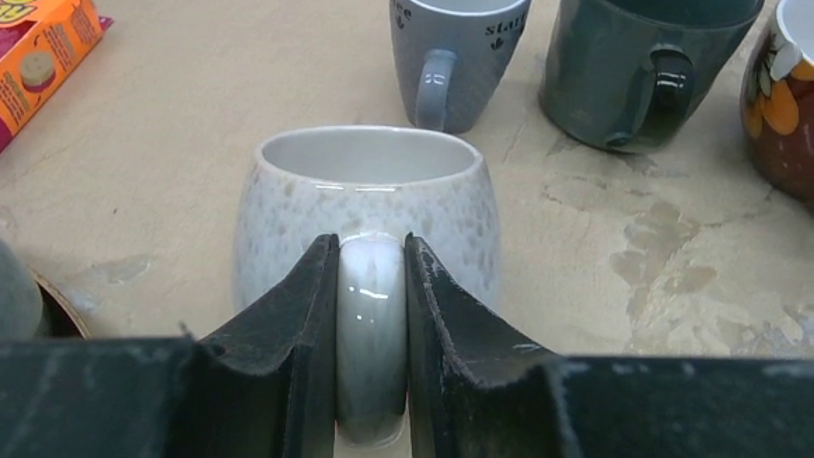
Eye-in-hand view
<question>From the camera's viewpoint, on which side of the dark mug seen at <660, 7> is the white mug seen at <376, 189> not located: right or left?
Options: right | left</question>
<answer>right</answer>
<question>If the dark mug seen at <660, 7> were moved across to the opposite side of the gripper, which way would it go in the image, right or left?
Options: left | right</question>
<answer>left</answer>
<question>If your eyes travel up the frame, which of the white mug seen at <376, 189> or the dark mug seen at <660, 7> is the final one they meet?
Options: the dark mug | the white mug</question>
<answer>the dark mug</answer>
